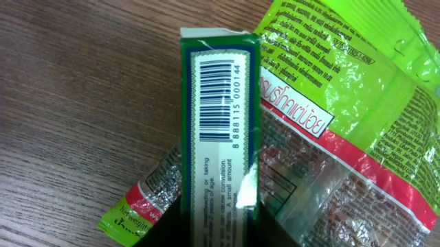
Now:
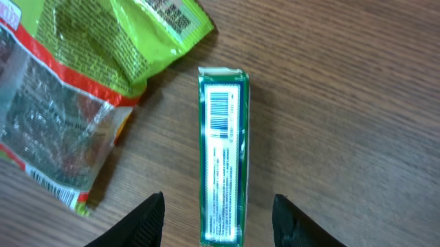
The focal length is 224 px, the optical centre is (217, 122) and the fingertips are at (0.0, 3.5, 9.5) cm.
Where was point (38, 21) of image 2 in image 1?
[383, 133]
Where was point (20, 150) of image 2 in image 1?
out of view
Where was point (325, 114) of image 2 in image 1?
out of view
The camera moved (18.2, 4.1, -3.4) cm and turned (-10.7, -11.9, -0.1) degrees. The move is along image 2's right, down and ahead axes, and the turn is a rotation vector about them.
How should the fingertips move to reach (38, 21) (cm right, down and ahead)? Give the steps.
Same point in image 1: (383, 133)
Lens distortion: small
With the camera's turn undone = (383, 133) rotated by (10.7, 11.9, 0.1) degrees = (472, 89)
Disparity in x = 472 - 38 = 434 px
Pixels from centre = 472 - 217 = 255 px
Depth = (focal length * move right - pixels from centre * move ahead) / disparity = (224 * 18.2 - 255 * (-3.4)) / 434 = (4076.8 - (-867)) / 434 = 4943.8 / 434 = 11.4 cm
Right of the camera = (x - centre x) * depth / focal length = (38 - 217) * 11.4 / 224 = -9.1 cm
Down from the camera = (y - centre y) * depth / focal length = (21 - 122) * 11.4 / 224 = -5.1 cm
From the fingertips = (right, down, depth) - fingertips = (-9.1, -5.1, 11.4) - (0.0, 3.5, 9.5) = (-9.1, -8.6, 1.9) cm
Between the fingers? no
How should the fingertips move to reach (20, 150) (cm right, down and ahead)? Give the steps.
Same point in image 1: out of view, so can't triangulate
Depth by eye ~ 13.8 cm
Right of the camera ~ -12.4 cm
Down from the camera ~ 1.7 cm
From the fingertips = (right, down, depth) - fingertips = (-12.4, 1.7, 13.8) - (0.0, 3.5, 9.5) = (-12.4, -1.8, 4.3) cm
Between the fingers? no
